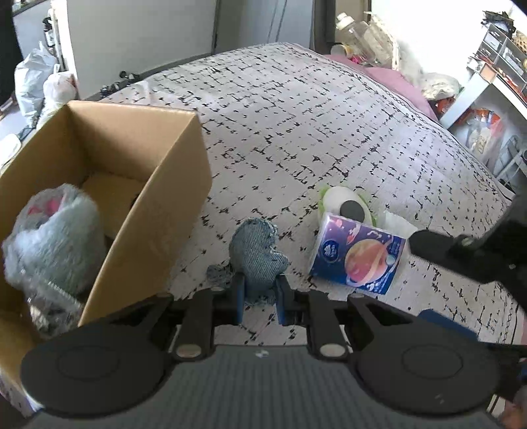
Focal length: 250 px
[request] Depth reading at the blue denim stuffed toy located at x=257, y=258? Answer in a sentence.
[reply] The depth is 143 millimetres.
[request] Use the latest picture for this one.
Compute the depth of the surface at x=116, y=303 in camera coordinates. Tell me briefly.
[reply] 99 millimetres.
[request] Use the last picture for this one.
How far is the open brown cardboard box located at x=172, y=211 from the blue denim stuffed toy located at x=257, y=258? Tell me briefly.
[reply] Estimated: 60 millimetres.
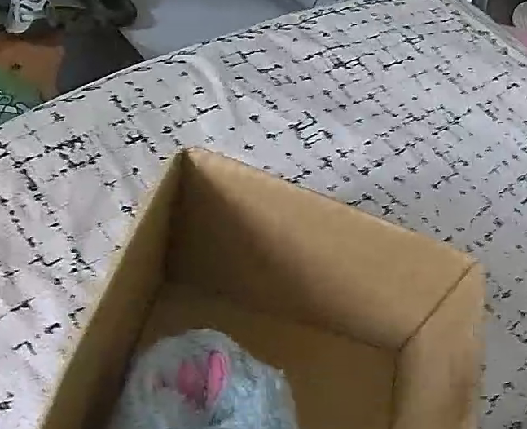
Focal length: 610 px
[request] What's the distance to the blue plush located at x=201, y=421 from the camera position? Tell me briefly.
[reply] Somewhere near 226 millimetres.
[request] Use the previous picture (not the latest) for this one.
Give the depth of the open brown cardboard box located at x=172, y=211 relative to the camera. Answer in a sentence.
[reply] I'd estimate 146 millimetres.
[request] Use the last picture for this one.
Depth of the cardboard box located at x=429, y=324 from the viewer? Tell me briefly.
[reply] 294 millimetres, roughly.
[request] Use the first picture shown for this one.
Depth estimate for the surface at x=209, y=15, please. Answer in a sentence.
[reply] The camera is 1097 millimetres from the surface at x=209, y=15.
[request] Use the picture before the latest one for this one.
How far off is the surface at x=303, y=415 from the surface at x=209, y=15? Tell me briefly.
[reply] About 1711 millimetres.
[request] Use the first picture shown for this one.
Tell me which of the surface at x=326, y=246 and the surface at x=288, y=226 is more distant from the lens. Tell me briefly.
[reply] Probably the surface at x=288, y=226.
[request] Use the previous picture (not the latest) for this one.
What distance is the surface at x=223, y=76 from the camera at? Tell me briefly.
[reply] Depth: 372 millimetres.
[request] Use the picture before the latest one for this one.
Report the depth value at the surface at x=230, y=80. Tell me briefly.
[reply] 369 millimetres, roughly.
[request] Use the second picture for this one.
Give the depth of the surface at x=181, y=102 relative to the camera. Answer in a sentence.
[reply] That's 426 millimetres.
